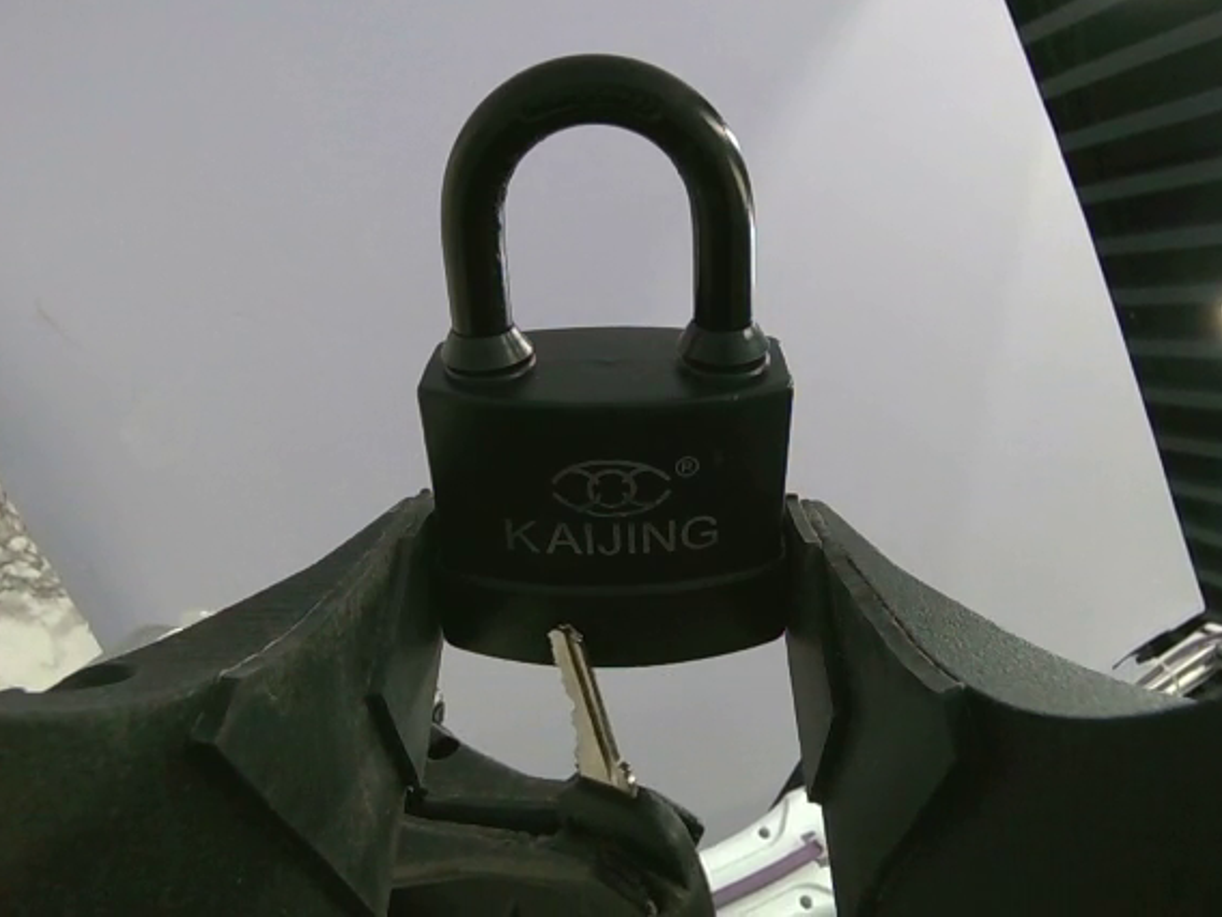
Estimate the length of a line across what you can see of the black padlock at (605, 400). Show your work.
True span ~ 8.7 cm
Opposite edges: (605, 57), (605, 664)
Apparent span = 664 - 57 = 607 px
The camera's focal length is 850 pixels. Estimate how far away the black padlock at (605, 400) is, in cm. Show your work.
Depth = focal length * true span / apparent span = 850 * 8.7 / 607 = 12.2 cm
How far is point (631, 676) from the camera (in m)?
0.770
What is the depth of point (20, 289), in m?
0.624
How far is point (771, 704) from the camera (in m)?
0.804
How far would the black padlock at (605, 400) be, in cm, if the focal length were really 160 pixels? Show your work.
Depth = focal length * true span / apparent span = 160 * 8.7 / 607 = 2.3 cm
